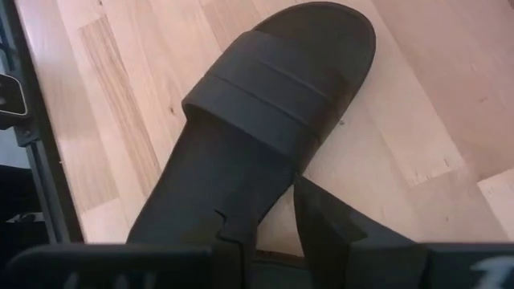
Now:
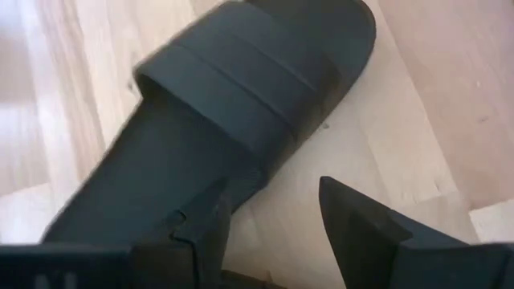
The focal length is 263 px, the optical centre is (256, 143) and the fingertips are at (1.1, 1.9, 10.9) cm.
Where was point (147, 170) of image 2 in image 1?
[200, 178]
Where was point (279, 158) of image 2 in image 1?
[308, 156]
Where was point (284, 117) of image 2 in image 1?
[305, 124]
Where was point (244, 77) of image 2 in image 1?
[269, 95]
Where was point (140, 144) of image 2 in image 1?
[191, 158]
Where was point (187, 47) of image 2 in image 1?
[219, 77]
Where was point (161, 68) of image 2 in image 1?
[204, 96]
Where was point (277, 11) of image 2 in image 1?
[286, 35]
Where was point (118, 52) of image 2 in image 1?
[157, 81]
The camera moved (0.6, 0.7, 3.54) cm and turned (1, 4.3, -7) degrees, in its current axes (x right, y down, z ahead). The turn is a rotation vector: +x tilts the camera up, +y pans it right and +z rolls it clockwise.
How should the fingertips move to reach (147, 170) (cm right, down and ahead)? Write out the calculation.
In image 1: (200, 178)
Lens distortion: small
Corrected for the turn = (200, 178) rotated by (-1, -4.3, 7) degrees = (175, 175)
Shift in x = 175 − 147 = 28 px
Pixels from centre = 175 − 256 = -81 px
Depth = (focal length × move right − pixels from centre × move ahead) ÷ shift = (263 × 0.6 − (-81) × 3.54) ÷ 28 = (157.8 − (-286.74)) ÷ 28 = 444.54 ÷ 28 = 15.9 cm
Right of the camera = (x − centre x) × depth ÷ focal length = (147 − 256) × 15.9 ÷ 263 = -6.6 cm
Down from the camera = (y − centre y) × depth ÷ focal length = (170 − 143) × 15.9 ÷ 263 = 1.6 cm
Offset = (right, down, depth) − fingertips = (-6.6, 1.6, 15.9) − (1.1, 1.9, 10.9) = (-7.7, -0.3, 5.0) cm
Between the fingers? no
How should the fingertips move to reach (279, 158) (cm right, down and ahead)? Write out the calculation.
In image 1: (308, 156)
Lens distortion: small
Corrected for the turn = (308, 156) rotated by (-1, -4.3, 7) degrees = (286, 165)
Shift in x = 286 − 279 = 7 px, too small to triangulate
Depth by eye ≈ 14.2 cm
Right of the camera = (x − centre x) × depth ÷ focal length = (279 − 256) × 14.2 ÷ 263 = 1.2 cm
Down from the camera = (y − centre y) × depth ÷ focal length = (158 − 143) × 14.2 ÷ 263 = 0.8 cm
Offset = (right, down, depth) − fingertips = (1.2, 0.8, 14.2) − (1.1, 1.9, 10.9) = (0.1, -1.1, 3.3) cm
Between the fingers? no
